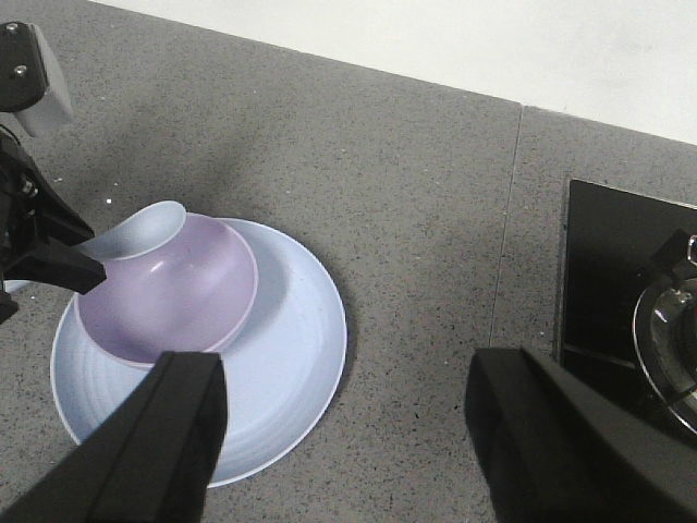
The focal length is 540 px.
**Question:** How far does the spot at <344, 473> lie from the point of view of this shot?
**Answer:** 39.7 cm.

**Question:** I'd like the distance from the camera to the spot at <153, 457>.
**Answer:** 8.0 cm.

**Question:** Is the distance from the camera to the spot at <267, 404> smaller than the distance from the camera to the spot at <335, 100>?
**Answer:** Yes.

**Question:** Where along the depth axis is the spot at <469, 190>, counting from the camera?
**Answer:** 55.9 cm.

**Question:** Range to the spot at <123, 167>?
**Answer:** 54.3 cm.

